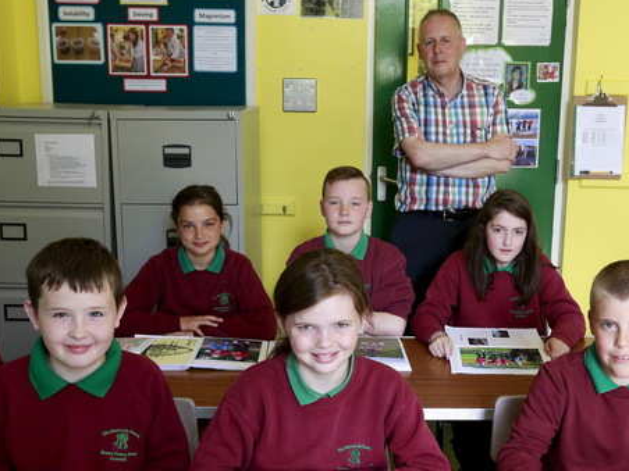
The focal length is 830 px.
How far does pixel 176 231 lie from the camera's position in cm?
382

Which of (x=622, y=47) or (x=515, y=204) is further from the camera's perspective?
(x=622, y=47)

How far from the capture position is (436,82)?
11.7ft

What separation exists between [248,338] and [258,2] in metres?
2.06

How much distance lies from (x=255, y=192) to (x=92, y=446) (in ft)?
8.37

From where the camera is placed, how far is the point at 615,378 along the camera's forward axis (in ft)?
5.64

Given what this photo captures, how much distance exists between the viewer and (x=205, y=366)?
227 cm

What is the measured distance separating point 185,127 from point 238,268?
3.25ft

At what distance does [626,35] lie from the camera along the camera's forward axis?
414 centimetres

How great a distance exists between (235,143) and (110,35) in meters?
1.05

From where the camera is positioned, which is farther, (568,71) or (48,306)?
(568,71)

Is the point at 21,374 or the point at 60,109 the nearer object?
the point at 21,374

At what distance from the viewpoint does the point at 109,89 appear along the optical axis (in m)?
4.39

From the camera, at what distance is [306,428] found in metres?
1.62

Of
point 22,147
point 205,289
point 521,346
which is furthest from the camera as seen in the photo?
point 22,147

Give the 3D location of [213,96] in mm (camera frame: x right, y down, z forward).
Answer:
(-516, -714, 4340)

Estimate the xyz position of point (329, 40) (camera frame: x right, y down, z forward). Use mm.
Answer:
(77, -981, 4228)

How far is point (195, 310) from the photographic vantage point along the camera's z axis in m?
3.04

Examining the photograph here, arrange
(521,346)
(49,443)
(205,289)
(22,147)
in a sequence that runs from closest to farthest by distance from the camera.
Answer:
1. (49,443)
2. (521,346)
3. (205,289)
4. (22,147)

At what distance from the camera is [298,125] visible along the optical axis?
4306 mm

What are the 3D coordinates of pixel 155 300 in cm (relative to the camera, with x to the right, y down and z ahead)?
(-58, 24, 305)

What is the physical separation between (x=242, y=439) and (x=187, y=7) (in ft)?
10.2

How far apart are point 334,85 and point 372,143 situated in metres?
0.36
